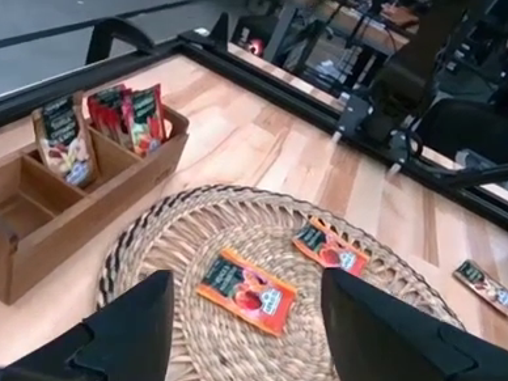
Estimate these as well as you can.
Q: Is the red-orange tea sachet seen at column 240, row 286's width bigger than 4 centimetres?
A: Yes
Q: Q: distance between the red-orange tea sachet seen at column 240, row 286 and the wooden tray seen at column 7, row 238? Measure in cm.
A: Approximately 18.8 centimetres
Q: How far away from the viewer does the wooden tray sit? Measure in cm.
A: Approximately 25.1 centimetres
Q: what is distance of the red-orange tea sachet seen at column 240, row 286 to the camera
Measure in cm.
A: Approximately 36.1 centimetres
